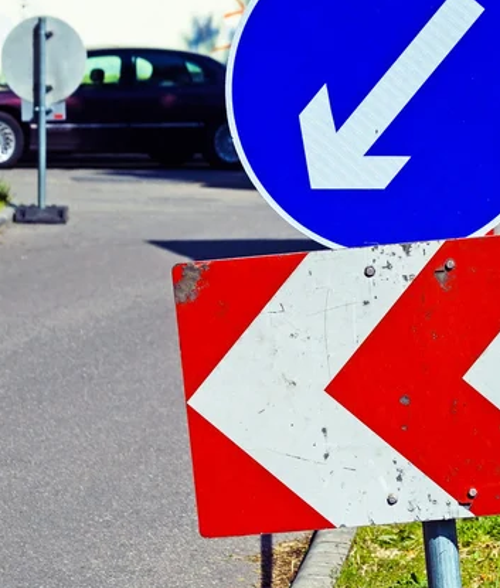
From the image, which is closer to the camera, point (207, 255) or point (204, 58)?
point (207, 255)

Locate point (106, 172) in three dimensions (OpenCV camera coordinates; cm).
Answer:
(-195, -166, 3924)

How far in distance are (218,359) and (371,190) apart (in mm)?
448

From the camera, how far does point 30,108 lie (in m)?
26.5

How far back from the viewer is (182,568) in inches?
370

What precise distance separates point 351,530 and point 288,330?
4.69 m

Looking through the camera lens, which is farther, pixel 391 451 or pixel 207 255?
pixel 207 255

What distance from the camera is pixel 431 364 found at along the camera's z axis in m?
5.11

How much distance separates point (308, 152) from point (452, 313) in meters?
0.44

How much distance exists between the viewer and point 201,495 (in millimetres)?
5147

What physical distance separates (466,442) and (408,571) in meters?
3.74

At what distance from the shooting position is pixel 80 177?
3694 cm

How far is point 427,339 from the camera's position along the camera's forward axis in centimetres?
510

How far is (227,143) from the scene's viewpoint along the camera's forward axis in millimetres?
40966

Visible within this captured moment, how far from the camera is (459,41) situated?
5.21m

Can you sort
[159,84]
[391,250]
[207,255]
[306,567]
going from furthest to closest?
1. [159,84]
2. [207,255]
3. [306,567]
4. [391,250]

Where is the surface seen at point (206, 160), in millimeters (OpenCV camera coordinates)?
(-654, -1982, 42834)

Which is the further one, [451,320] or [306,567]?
[306,567]

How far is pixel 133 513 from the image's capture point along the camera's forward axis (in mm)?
10540

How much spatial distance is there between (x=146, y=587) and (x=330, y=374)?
4027 millimetres

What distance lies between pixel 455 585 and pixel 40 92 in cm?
2115

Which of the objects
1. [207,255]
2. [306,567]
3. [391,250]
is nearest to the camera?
[391,250]

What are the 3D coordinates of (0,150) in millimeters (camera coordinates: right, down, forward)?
(-3290, -1888, 37959)
